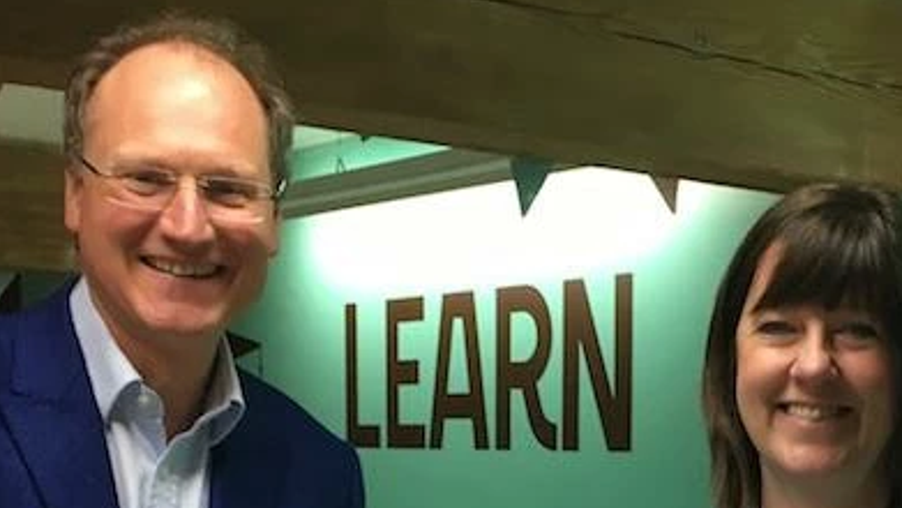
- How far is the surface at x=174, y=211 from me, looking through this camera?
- 1.33 m.
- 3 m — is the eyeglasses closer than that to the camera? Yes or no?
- Yes.
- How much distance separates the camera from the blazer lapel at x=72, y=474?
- 1.32 m.
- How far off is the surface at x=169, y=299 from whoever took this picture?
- 1.34 m.
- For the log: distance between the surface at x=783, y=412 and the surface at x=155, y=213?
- 0.44 m.
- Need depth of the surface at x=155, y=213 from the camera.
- 1.33 m.
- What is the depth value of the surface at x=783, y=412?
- 1.50 m.
